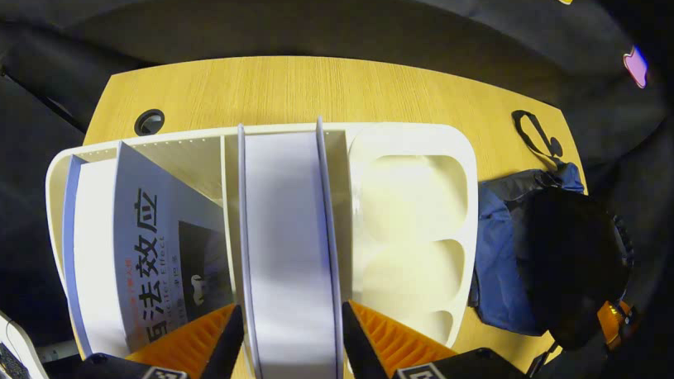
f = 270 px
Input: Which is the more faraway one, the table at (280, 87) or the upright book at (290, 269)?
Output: the table
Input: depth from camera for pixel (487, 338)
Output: 33.1 centimetres
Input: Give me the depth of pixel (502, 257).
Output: 34.0 centimetres
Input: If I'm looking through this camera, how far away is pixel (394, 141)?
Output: 16.8 centimetres
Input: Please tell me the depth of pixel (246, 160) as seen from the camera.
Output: 12.2 centimetres
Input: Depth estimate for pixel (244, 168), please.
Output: 12.0 centimetres
